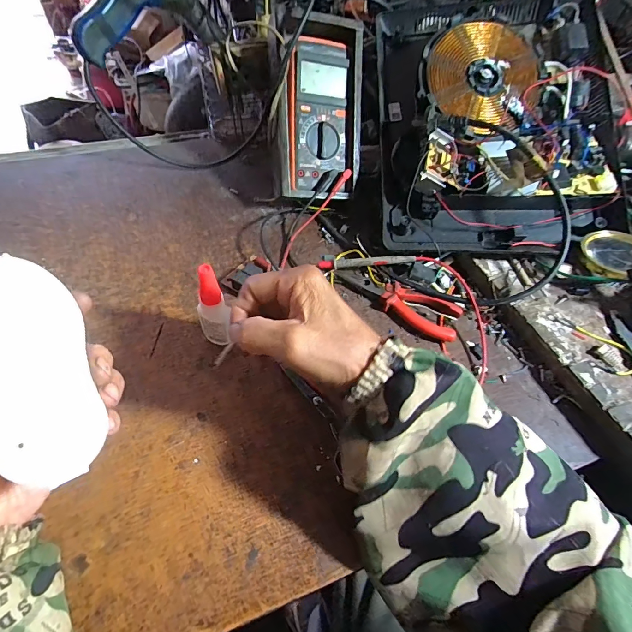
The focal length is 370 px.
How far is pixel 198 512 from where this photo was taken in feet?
0.952

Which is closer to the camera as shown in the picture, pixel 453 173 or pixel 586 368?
pixel 586 368

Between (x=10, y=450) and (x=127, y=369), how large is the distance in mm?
174

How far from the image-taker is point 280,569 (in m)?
0.274

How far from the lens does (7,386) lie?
0.610 ft

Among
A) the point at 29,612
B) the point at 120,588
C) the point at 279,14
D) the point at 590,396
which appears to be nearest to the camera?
the point at 29,612

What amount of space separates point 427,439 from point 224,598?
18.2 cm

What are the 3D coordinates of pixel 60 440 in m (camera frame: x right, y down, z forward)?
(-0.136, 0.066, 0.196)

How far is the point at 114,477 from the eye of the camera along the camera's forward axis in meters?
0.299

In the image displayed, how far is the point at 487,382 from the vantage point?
387 mm

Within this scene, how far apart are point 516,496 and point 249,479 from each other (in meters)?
0.199

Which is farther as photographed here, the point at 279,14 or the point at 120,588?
the point at 279,14

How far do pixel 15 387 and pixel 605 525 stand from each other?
1.210 ft

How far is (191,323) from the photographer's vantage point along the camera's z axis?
386mm

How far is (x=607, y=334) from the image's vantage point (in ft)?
1.306

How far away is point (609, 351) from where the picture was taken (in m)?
0.376

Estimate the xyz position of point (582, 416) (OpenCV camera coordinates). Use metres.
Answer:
(0.260, 0.098, 0.360)

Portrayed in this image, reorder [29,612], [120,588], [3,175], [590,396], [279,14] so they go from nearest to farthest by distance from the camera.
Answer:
[29,612] → [120,588] → [590,396] → [279,14] → [3,175]

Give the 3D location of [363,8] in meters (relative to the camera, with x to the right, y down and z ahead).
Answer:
(0.078, -0.506, 0.608)

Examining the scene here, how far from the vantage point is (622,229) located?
46.0 centimetres

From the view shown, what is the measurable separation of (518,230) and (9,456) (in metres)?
0.497

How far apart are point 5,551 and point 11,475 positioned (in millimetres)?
82

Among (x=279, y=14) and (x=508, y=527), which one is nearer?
(x=508, y=527)
